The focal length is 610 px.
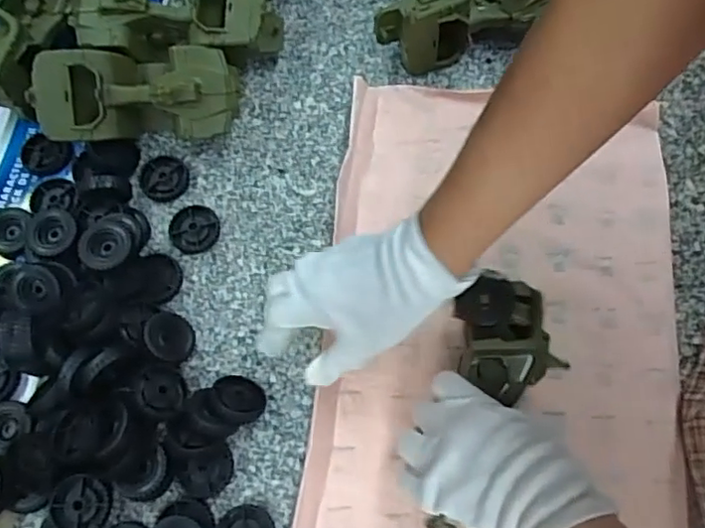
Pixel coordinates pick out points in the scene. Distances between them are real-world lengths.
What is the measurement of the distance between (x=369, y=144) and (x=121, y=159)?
234 millimetres

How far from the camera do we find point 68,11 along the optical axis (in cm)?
59.7

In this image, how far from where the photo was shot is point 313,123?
1.967ft

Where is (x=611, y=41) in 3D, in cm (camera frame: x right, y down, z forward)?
(12.0, -10.4, 28.5)

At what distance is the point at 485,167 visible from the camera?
1.163 ft

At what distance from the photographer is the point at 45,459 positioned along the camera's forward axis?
17.87 inches

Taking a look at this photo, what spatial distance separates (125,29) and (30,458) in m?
0.376

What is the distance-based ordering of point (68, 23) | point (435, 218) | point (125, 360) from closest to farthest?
point (435, 218) → point (125, 360) → point (68, 23)

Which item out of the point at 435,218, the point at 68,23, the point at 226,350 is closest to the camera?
the point at 435,218

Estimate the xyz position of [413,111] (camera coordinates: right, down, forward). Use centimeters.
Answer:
(5.9, -14.6, 58.8)

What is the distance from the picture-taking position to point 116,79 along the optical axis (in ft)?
1.811

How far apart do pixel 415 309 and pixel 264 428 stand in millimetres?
183

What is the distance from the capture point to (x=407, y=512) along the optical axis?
471 millimetres

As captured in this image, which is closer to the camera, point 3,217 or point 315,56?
point 3,217

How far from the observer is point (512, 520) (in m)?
0.361

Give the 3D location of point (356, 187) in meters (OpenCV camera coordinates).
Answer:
(0.004, -0.072, 0.575)

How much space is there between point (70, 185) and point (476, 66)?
413mm

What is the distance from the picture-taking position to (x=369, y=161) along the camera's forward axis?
575 millimetres

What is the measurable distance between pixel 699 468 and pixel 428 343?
0.217 meters

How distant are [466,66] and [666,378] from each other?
346mm

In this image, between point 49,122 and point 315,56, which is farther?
point 315,56

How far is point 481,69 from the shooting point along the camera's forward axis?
2.025 ft
